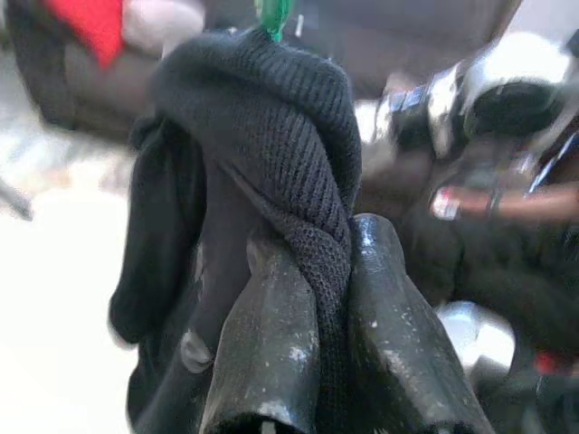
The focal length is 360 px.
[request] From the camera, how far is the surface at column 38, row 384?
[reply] Approx. 801 mm.
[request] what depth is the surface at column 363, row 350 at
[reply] Approx. 57 mm.
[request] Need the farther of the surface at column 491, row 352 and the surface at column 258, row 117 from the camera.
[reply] The surface at column 491, row 352.
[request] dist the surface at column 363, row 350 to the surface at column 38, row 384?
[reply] Approx. 999 mm.
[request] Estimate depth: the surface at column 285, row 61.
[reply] Approx. 75 mm.
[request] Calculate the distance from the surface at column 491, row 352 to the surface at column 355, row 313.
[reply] Approx. 315 mm.
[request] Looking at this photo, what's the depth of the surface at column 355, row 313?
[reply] Approx. 61 mm.
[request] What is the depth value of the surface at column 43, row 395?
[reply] Approx. 791 mm.
